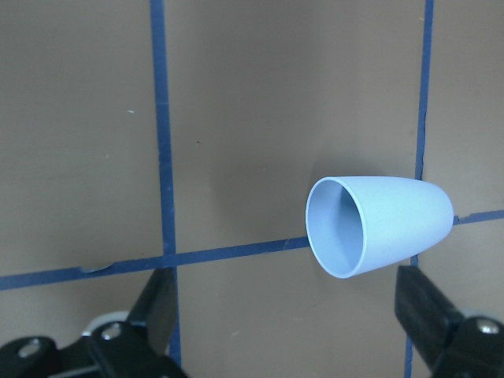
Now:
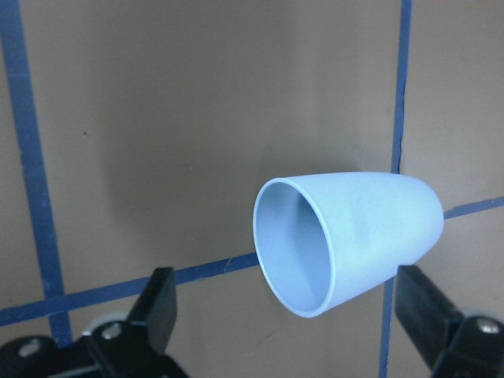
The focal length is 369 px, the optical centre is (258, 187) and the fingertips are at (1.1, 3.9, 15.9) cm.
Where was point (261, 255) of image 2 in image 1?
[312, 236]
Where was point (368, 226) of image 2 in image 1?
[393, 216]
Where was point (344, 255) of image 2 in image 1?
[373, 236]
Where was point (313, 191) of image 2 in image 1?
[354, 187]
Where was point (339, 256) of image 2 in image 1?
[369, 236]
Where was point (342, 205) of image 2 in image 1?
[374, 199]
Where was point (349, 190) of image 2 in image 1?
[381, 189]
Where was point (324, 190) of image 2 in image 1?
[362, 187]
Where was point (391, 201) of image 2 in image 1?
[413, 200]
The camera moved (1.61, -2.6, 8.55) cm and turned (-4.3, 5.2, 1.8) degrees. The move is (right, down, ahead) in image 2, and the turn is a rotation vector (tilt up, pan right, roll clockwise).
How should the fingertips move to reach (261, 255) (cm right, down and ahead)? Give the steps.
Match in image 1: (312, 236)
Lens distortion: small
With the camera's turn undone = (312, 236) rotated by (4.3, -5.2, -1.8) degrees = (279, 207)
Shift in y = 207 - 255 = -48 px
Pixels from centre = 207 - 187 = 20 px
Depth = (focal length * move down - pixels from centre * move ahead) / shift = (369 * (-2.6) - 20 * 8.55) / (-48) = (-959.4 - 171) / (-48) = -1130.4 / (-48) = 23.6 cm
Right of the camera = (x - centre x) * depth / focal length = (261 - 258) * 23.6 / 369 = 0.2 cm
Down from the camera = (y - centre y) * depth / focal length = (255 - 187) * 23.6 / 369 = 4.3 cm
Offset = (right, down, depth) - fingertips = (0.2, 4.3, 23.6) - (1.1, 3.9, 15.9) = (-0.9, 0.4, 7.7) cm
Would closing now pinch that exact spot? no
